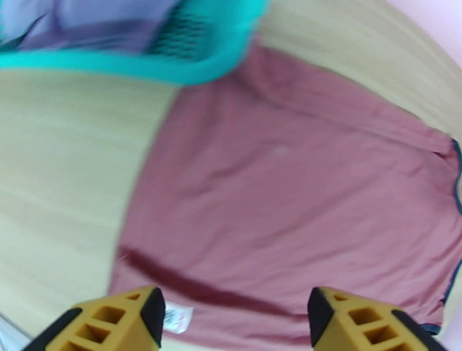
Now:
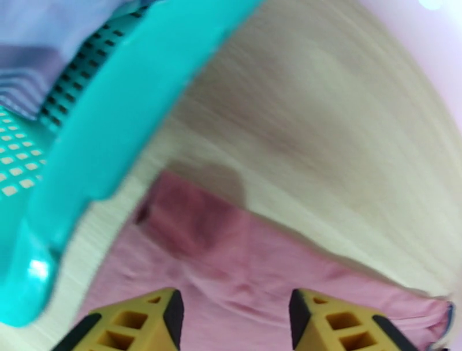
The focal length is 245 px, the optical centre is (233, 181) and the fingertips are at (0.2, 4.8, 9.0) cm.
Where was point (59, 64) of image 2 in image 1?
[153, 25]
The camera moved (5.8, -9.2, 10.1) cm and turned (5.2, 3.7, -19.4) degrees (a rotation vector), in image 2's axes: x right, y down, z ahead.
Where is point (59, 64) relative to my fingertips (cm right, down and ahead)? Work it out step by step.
Match in image 1: (153, 25)
Lens distortion: too large to triangulate
Depth ≈ 9.4 cm
Right of the camera ≈ -9.7 cm
Down from the camera ≈ -6.5 cm
Offset = (right, down, depth) − fingertips = (-9.7, -6.5, 9.4) − (0.2, 4.8, 9.0) = (-9.9, -11.3, 0.4) cm
Would closing now pinch that exact spot? no
